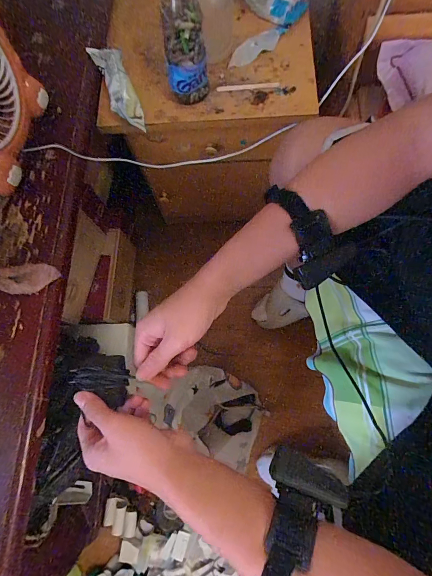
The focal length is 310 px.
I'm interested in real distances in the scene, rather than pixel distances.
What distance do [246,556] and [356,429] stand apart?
0.331 metres

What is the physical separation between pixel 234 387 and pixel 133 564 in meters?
0.485

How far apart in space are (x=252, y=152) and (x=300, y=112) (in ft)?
0.400

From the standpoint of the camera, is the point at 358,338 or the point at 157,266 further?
the point at 157,266

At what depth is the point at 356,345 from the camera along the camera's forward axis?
0.526 meters

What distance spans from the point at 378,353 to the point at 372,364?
0.063ft

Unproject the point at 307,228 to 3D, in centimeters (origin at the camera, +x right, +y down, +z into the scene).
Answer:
(9.6, -6.2, 32.8)

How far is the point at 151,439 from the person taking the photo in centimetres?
30.4

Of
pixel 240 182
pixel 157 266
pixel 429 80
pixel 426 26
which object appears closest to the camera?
pixel 426 26

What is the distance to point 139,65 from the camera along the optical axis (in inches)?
23.17

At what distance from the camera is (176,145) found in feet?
2.065

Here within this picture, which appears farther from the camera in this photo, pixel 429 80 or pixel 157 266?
pixel 157 266

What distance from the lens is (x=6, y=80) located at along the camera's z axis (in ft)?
1.508

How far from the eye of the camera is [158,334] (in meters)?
0.339

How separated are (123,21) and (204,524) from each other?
89.6cm

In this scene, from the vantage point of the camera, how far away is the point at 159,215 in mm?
840

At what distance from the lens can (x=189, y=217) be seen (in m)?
0.867

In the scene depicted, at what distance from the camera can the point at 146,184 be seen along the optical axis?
760mm

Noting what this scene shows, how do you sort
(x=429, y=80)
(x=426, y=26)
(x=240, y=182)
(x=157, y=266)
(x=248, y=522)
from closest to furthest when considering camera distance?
(x=248, y=522)
(x=426, y=26)
(x=429, y=80)
(x=240, y=182)
(x=157, y=266)

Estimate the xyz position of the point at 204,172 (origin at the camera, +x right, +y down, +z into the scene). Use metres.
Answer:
(-0.028, -0.278, 0.752)

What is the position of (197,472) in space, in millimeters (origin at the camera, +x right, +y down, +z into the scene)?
(-17, 170, 288)

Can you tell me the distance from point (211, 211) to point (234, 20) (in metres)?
0.403
